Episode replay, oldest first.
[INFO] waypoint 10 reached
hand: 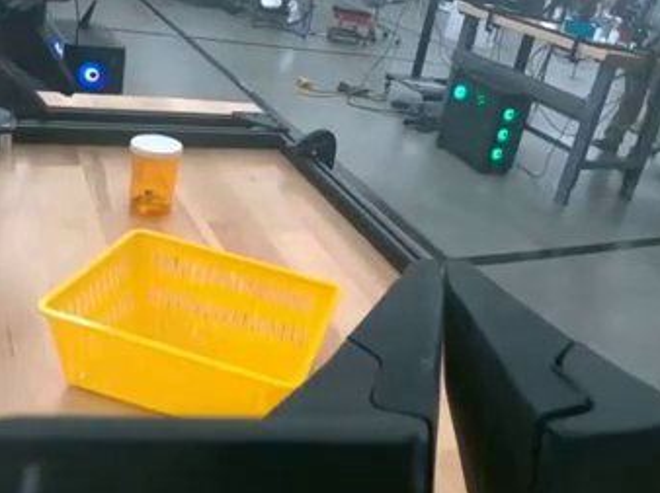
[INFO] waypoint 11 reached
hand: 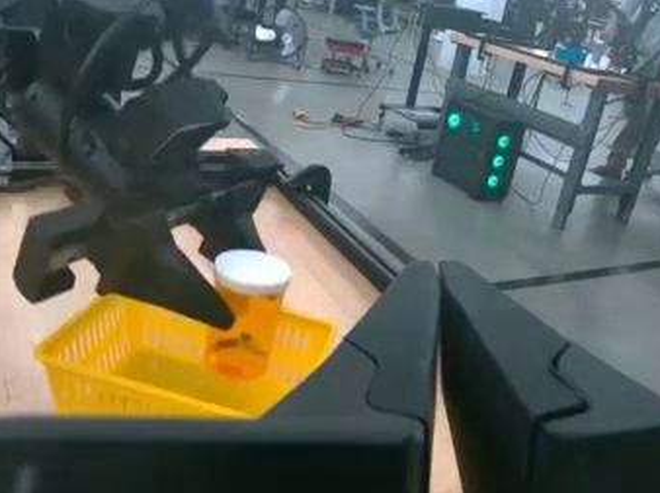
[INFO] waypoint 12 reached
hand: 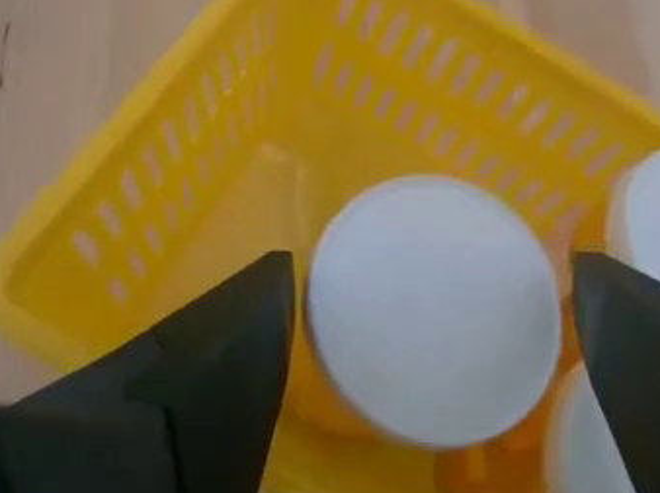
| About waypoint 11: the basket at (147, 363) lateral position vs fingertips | Left: 165 mm |
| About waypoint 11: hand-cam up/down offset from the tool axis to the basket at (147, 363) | Down: 211 mm |
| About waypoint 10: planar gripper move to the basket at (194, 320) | Left: 133 mm; down: 184 mm |
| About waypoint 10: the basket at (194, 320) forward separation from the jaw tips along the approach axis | 284 mm |
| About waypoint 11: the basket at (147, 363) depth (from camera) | 438 mm |
